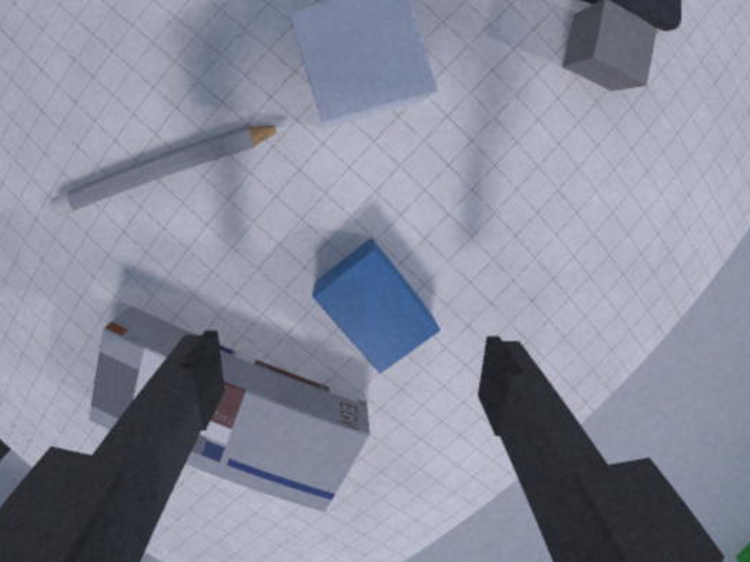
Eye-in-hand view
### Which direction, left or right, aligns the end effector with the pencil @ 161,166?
Going by the photo, left.

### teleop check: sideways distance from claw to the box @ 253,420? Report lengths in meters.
0.045 m to the left, roughly.

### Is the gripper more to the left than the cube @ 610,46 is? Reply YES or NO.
YES

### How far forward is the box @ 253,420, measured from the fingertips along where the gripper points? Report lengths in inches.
That'd be 0.9 in.

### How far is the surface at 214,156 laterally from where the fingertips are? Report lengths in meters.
Should be 0.059 m to the left.

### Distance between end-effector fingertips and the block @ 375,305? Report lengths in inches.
Looks like 1.5 in.

